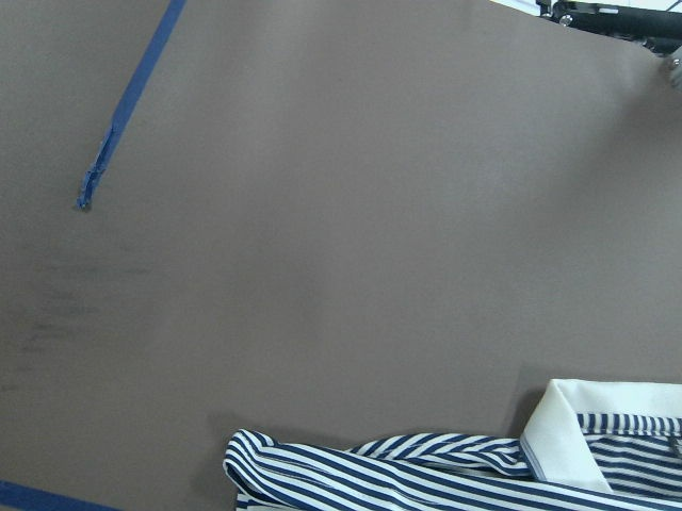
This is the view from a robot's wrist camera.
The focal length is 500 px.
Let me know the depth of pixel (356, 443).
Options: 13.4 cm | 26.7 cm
26.7 cm
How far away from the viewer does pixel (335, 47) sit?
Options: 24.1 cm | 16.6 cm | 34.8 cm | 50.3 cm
34.8 cm
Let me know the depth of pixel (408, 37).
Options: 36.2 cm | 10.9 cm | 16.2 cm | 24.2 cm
36.2 cm
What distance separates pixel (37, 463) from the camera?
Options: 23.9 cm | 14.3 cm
23.9 cm
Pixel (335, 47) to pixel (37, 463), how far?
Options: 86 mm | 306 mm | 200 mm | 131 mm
306 mm
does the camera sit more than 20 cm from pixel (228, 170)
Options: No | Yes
Yes
